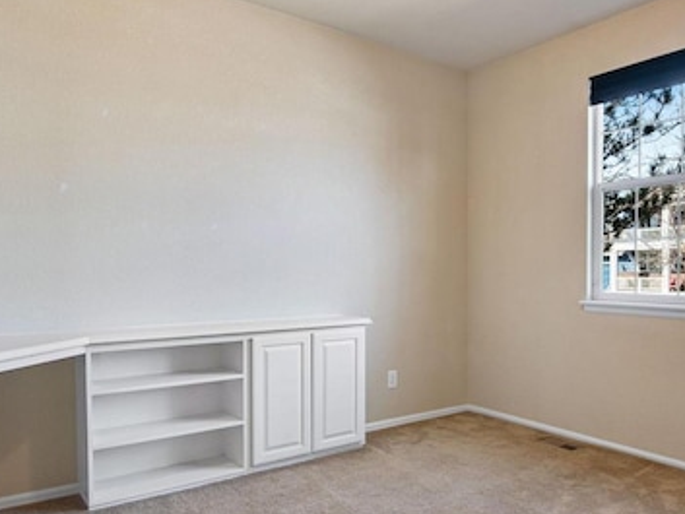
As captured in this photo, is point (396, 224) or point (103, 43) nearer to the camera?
point (103, 43)

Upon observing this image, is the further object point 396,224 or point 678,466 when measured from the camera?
point 396,224

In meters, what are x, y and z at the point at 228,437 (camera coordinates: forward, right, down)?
(3.37, -0.60, 1.00)

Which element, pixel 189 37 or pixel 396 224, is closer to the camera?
pixel 189 37

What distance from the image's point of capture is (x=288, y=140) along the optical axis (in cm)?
375

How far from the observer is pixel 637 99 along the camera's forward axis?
3.38 meters

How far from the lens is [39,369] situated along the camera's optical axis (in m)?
3.08

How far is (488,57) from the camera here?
13.7ft

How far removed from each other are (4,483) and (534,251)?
3158 millimetres

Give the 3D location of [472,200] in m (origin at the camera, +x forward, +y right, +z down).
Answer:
(4.43, 1.00, -0.43)

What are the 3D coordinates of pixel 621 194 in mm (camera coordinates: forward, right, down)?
(3429, 1726, -387)

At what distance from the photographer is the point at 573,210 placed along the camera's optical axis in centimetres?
362

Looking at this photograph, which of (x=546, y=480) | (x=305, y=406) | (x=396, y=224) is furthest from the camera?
(x=396, y=224)

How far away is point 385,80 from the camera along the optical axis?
13.6 feet

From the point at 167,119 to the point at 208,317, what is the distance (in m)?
1.08

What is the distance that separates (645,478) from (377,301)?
79.1 inches

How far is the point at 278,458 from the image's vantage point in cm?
328

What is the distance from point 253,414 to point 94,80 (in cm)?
184

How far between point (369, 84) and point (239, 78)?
0.90 meters

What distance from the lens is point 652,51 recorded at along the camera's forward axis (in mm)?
3151

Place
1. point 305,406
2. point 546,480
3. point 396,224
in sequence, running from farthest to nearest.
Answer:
point 396,224
point 305,406
point 546,480

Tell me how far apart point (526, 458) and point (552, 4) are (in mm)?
2607

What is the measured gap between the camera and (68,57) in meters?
3.18
